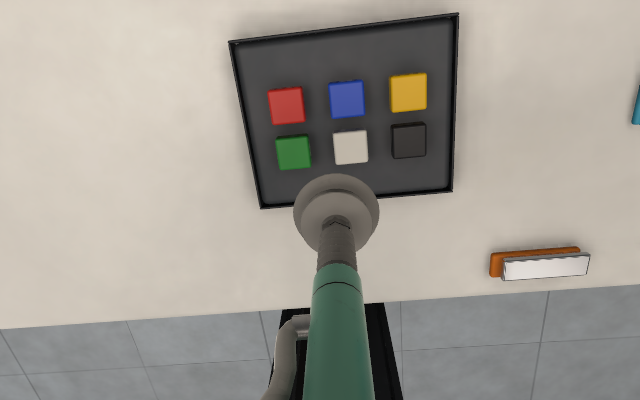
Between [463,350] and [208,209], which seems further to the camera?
[463,350]

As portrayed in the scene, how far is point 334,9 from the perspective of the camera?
0.369 m

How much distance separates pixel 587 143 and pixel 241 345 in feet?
5.162

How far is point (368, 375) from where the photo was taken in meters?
0.091

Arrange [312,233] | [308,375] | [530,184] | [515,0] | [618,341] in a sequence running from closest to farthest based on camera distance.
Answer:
[308,375], [312,233], [515,0], [530,184], [618,341]

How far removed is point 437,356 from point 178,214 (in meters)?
1.536

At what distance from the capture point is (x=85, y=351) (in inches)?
66.54

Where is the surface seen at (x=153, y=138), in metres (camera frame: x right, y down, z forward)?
(-0.195, -0.072, 0.428)

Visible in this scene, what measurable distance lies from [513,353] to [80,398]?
208.5 cm

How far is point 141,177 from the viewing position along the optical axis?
1.469 ft

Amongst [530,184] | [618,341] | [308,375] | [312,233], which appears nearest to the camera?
[308,375]

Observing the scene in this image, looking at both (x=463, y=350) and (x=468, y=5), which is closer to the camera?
(x=468, y=5)

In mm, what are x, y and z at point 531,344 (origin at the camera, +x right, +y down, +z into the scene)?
(927, 633, 1601)

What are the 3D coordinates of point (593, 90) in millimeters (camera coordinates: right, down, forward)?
(294, -118, 393)

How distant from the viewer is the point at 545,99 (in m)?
0.398

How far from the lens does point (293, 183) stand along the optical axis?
42.2cm

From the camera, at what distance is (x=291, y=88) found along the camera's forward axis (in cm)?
36.6

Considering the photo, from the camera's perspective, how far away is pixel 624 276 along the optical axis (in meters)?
0.485

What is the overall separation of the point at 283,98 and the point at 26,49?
0.285 metres

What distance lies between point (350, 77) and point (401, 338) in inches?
57.99

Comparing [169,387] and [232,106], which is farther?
[169,387]

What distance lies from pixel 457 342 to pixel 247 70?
5.251 feet

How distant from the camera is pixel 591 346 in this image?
1.596 metres
